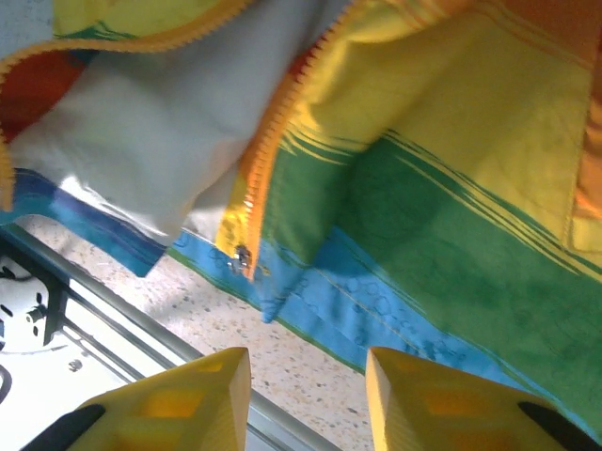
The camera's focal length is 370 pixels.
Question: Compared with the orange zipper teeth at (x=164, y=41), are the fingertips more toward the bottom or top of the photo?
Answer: bottom

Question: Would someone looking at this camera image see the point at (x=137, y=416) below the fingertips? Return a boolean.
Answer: true

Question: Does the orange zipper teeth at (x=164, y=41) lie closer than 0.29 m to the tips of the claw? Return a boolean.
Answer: true

